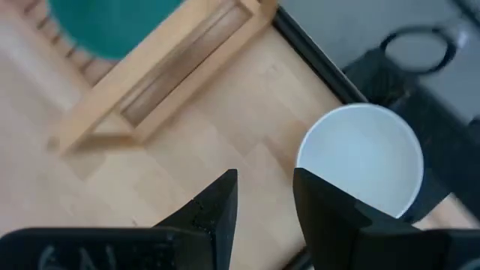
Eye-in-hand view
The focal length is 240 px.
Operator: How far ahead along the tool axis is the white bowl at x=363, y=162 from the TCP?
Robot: I'd say 18.7 centimeters.
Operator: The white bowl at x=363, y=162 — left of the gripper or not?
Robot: No
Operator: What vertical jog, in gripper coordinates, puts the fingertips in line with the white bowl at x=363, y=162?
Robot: It's 8.7 centimeters down.
